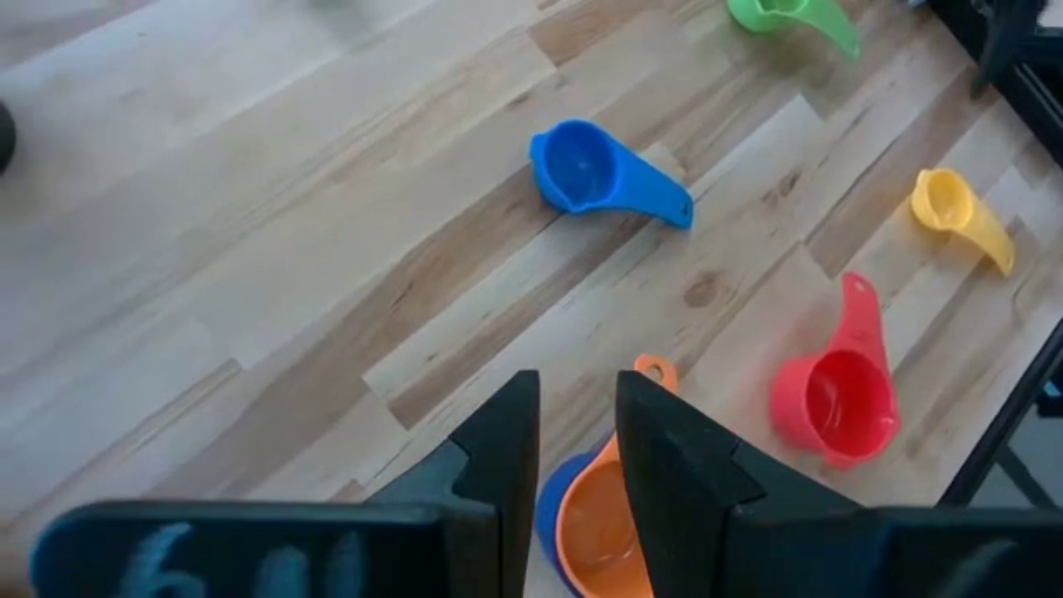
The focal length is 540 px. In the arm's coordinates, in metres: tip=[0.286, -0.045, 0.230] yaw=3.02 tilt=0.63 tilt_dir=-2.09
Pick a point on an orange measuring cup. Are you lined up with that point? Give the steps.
Orange measuring cup: at (600, 550)
Going straight down, the gripper lands at: (447, 419)
Error right in the image ~ 0.097 m
Error up in the image ~ -0.082 m
Image right, in the arm's axes = (cos(yaw), sin(yaw)) = (cos(3.02), sin(3.02)) = (-0.993, 0.121)
Image up, in the arm's axes = (-sin(yaw), cos(yaw)) = (-0.121, -0.993)
Move = error right * image right + error up * image up = 0.097 * (-0.993, 0.121) + (-0.082) * (-0.121, -0.993) = (-0.086, 0.093) m
Target = tip + move = (0.286, -0.045) + (-0.086, 0.093) = (0.200, 0.048) m
Distance to move = sqrt((-0.086)**2 + 0.093**2) = 0.127 m
Lined up (within 0.02 m)? 0.127 >= 0.02, so no
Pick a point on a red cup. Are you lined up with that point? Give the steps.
Red cup: at (836, 421)
Going straight down, the gripper lands at: (447, 419)
Error right in the image ~ 0.283 m
Error up in the image ~ -0.003 m
Image right, in the arm's axes = (cos(yaw), sin(yaw)) = (cos(3.02), sin(3.02)) = (-0.993, 0.121)
Image up, in the arm's axes = (-sin(yaw), cos(yaw)) = (-0.121, -0.993)
Move = error right * image right + error up * image up = 0.283 * (-0.993, 0.121) + (-0.003) * (-0.121, -0.993) = (-0.281, 0.037) m
Target = tip + move = (0.286, -0.045) + (-0.281, 0.037) = (0.005, -0.008) m
Distance to move = sqrt((-0.281)**2 + 0.037**2) = 0.283 m
Lined up (within 0.02 m)? 0.283 >= 0.02, so no
